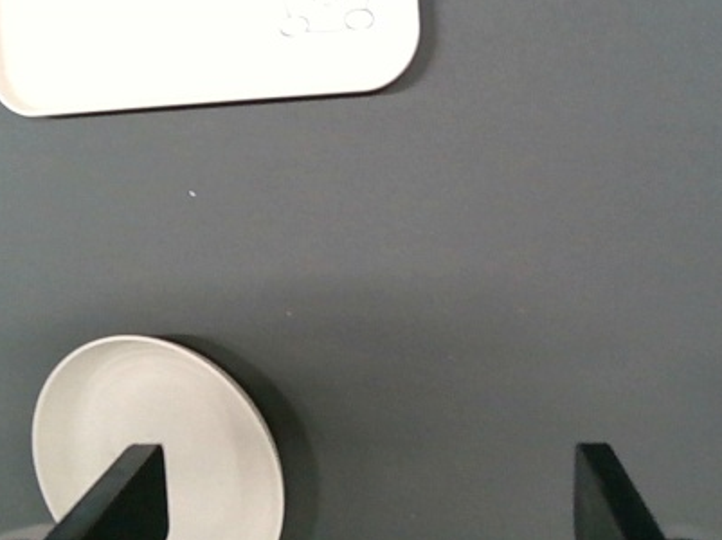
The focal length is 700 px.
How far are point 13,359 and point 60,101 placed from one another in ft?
0.663

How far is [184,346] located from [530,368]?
0.234 metres

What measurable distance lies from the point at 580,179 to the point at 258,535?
31.8 centimetres

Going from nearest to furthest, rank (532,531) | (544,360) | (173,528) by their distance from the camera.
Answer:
(544,360)
(532,531)
(173,528)

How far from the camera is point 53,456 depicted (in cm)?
52.1

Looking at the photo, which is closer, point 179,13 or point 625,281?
point 625,281

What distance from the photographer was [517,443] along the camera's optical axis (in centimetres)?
42.8

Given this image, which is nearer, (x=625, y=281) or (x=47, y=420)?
(x=625, y=281)

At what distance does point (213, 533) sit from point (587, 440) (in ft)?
0.895

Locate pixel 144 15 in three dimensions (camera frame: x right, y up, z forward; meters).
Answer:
(-0.137, 0.162, 0.441)

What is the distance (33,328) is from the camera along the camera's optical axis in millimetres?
532

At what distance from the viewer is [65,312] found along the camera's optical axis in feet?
1.701

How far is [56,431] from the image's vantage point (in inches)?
20.31

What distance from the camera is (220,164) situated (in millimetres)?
450

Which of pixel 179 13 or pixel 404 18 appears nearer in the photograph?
pixel 404 18

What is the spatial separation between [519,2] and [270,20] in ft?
0.487

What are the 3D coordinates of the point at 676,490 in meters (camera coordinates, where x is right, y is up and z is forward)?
(0.184, -0.128, 0.403)

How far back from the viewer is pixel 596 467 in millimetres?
136

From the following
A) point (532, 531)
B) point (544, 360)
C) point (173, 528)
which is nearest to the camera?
point (544, 360)

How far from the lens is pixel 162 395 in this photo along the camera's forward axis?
499mm

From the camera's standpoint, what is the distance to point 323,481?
0.480 metres

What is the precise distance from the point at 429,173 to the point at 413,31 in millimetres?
82

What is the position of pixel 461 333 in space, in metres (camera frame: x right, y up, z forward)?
(0.061, -0.038, 0.423)
